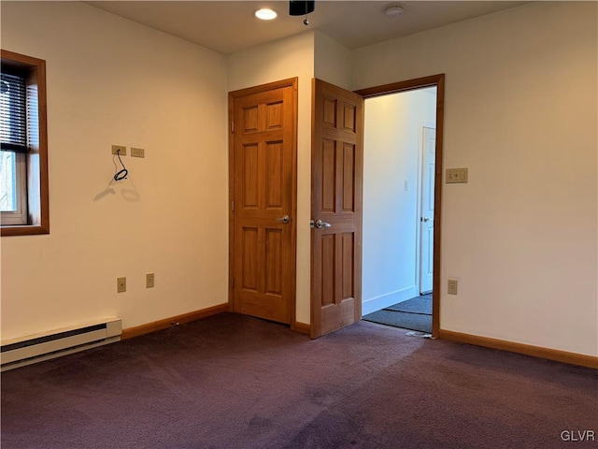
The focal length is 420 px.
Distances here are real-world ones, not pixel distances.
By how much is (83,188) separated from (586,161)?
3273mm

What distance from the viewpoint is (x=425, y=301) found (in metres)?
4.47

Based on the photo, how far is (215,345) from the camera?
3031 millimetres

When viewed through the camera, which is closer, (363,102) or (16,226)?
(16,226)

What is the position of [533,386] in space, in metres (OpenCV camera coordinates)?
(1.31, 0.91, 2.38)

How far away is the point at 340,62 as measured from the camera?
3.53 m

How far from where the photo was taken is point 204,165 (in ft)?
12.1

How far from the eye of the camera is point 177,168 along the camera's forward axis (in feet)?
11.4

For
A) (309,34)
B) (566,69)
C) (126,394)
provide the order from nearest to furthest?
(126,394), (566,69), (309,34)

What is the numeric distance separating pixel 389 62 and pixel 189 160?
184 centimetres

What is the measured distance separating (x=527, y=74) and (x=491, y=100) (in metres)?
0.26

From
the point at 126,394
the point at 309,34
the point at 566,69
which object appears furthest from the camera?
the point at 309,34

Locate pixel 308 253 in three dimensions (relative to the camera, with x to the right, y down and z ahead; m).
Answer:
(0.08, 0.22, 3.29)

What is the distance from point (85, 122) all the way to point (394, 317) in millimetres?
2936

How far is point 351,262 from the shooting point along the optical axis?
3.62 metres

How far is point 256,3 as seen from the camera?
2799 millimetres

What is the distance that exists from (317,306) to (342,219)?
2.43ft

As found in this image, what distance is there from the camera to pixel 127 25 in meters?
3.11

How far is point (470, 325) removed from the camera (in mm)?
3117

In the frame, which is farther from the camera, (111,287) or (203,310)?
(203,310)

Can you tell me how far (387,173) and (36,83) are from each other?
2.96 m

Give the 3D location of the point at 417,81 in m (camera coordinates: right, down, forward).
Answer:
(0.92, -1.11, 3.30)

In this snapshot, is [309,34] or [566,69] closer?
[566,69]
